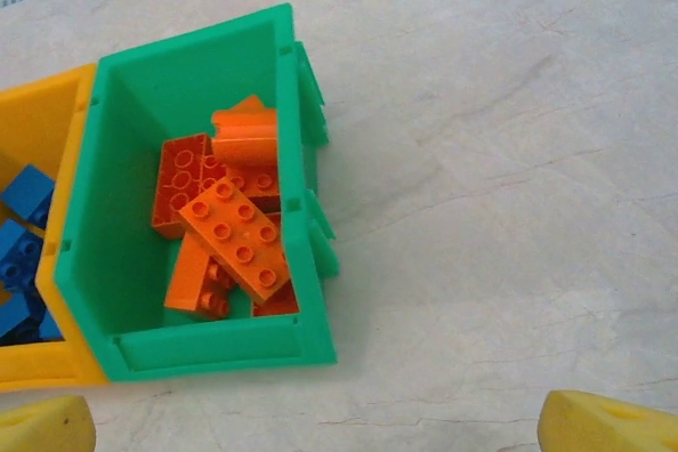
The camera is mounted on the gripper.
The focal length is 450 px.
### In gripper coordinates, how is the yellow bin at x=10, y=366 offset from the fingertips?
left by 15.9 centimetres, down by 8.8 centimetres and forward by 11.5 centimetres

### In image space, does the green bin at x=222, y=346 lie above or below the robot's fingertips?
above

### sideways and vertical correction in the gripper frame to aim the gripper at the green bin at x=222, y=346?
left by 4.2 centimetres and down by 6.3 centimetres

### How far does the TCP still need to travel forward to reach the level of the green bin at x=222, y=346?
10.1 centimetres

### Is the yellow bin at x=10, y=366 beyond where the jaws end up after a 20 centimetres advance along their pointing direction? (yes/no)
no

